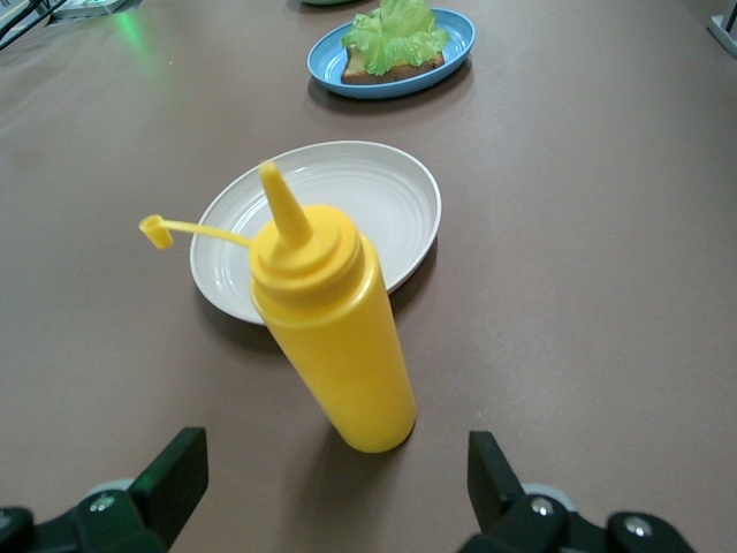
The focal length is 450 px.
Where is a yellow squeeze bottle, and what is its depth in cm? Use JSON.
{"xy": [333, 335], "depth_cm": 14.9}
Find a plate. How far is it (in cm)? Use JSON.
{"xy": [454, 36], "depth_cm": 53.0}
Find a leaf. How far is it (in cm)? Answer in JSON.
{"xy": [396, 33], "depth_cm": 50.1}
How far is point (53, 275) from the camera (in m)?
0.400
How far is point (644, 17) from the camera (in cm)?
50.0
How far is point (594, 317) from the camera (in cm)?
27.7
